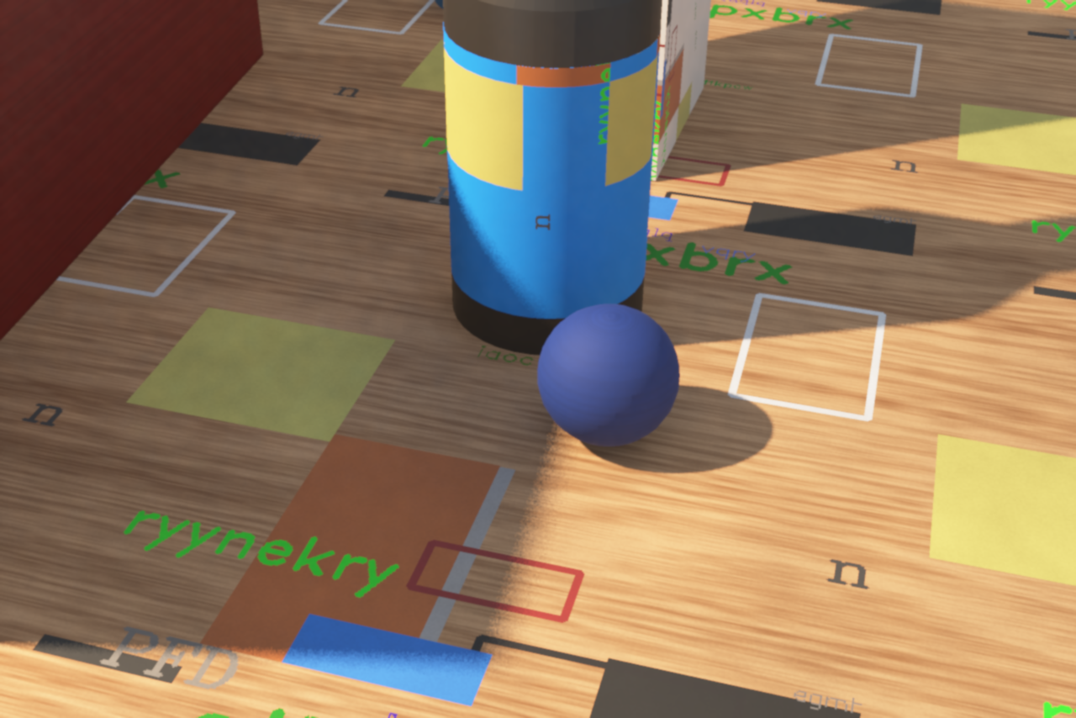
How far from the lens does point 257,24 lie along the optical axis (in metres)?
0.64

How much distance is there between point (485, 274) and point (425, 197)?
10.7 cm

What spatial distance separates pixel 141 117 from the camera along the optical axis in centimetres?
54.0

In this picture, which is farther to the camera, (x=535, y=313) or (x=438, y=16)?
(x=438, y=16)

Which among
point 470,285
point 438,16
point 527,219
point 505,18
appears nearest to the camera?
point 505,18

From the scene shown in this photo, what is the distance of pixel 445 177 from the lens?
0.56 meters

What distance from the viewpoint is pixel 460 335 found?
465 millimetres

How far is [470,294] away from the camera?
1.498ft

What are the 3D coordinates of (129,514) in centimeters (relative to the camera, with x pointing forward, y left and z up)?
(39.1, 11.7, -4.4)

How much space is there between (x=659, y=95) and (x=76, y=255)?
8.99 inches

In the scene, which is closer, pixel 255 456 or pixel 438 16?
pixel 255 456

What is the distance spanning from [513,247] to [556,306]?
2.5 cm

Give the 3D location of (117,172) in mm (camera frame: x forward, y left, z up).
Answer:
(526, 162, 72)

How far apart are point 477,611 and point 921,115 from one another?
14.01 inches

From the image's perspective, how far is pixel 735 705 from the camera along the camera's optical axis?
337 mm

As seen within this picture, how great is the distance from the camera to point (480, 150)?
0.42 m

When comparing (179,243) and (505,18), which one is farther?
(179,243)

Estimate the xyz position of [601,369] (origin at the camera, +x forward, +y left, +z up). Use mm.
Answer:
(390, -18, -3)

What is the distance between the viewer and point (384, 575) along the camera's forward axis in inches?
14.64

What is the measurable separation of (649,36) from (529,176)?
55mm

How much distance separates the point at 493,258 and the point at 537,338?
32mm

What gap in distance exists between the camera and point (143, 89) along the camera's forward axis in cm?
53.8

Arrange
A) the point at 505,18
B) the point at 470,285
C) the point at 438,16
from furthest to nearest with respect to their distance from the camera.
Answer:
the point at 438,16 > the point at 470,285 > the point at 505,18
